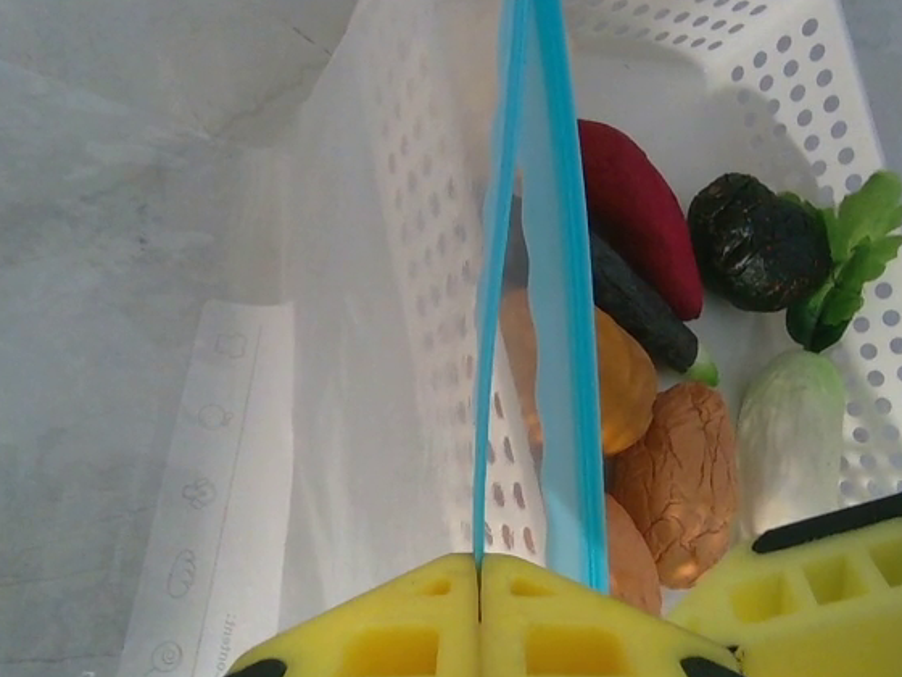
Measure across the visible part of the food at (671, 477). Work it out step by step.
Actual size ≈ 8.6 cm
Opposite edges: (668, 390), (677, 588)
Apparent size = √((677 − 668)² + (588 − 390)²) = 198 px
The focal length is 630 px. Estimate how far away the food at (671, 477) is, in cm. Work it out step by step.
Distance from the camera = focal length × actual size ÷ apparent size = 630 × 8.6 ÷ 198 = 27.4 cm
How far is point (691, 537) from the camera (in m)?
0.262
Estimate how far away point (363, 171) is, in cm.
26.0
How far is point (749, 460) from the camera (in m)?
0.318
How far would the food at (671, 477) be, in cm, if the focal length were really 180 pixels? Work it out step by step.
Distance from the camera = focal length × actual size ÷ apparent size = 180 × 8.6 ÷ 198 = 7.8 cm
